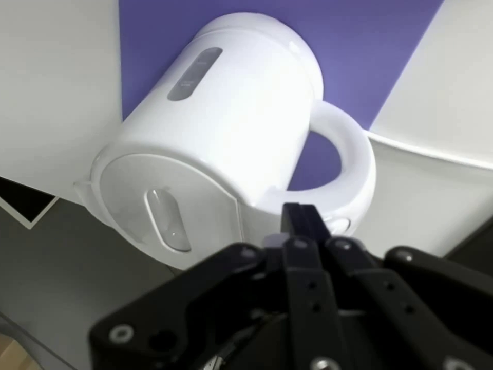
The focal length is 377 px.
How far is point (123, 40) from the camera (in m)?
0.377
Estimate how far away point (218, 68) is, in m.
0.252
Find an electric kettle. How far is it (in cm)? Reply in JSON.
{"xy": [231, 124], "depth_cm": 22.4}
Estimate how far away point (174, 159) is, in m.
0.207
